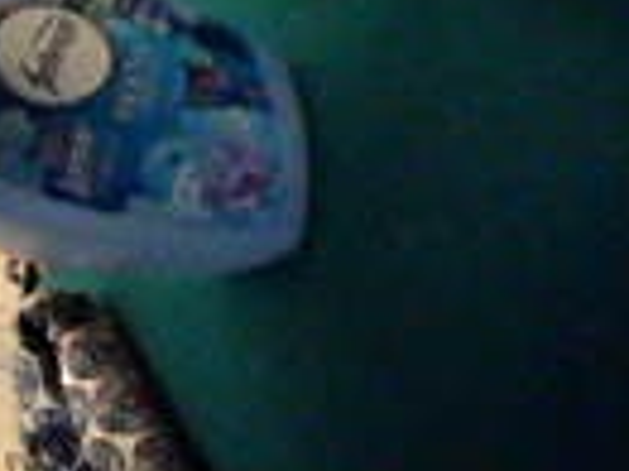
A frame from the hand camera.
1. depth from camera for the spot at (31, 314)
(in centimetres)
22.0 centimetres.
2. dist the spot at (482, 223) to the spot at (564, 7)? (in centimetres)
5.9 centimetres.
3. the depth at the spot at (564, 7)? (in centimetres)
7.4 centimetres.
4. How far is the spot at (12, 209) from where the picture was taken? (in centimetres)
6.9 centimetres.
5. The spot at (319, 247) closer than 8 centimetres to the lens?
No.
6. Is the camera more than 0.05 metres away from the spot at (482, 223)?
Yes.
